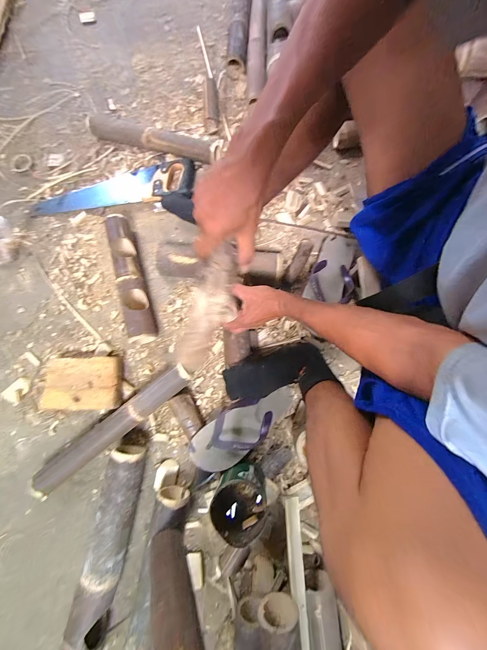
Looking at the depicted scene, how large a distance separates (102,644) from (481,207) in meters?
0.873

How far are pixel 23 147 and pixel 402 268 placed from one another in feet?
3.357

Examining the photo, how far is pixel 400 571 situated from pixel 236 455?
1.277 ft

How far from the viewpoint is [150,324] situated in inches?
22.36

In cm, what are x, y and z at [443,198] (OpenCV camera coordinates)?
(27.9, -17.7, 34.6)

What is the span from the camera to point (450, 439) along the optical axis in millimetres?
215

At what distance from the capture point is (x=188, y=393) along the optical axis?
576 millimetres

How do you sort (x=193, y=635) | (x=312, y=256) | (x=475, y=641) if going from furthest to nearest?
(x=312, y=256) > (x=193, y=635) > (x=475, y=641)

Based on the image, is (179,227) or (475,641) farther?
(179,227)

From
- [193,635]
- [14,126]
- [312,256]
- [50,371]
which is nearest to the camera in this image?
[193,635]

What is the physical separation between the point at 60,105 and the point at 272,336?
3.018 ft

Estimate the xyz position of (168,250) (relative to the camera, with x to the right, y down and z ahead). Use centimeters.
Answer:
(-17.9, -17.7, 59.3)

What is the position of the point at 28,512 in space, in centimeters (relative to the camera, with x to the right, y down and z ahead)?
(-45.3, 39.4, 52.2)

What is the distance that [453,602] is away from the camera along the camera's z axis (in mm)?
153

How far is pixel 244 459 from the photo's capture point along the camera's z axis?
0.541 m

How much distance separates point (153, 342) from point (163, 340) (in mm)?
24

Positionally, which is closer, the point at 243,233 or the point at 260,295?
the point at 243,233

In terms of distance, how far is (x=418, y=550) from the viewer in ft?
0.591

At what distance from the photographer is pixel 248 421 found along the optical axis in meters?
0.555

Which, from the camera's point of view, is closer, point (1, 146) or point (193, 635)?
point (193, 635)

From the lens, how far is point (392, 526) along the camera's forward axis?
20.0cm

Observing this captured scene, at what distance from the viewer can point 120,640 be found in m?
0.476

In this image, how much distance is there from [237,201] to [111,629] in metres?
0.814
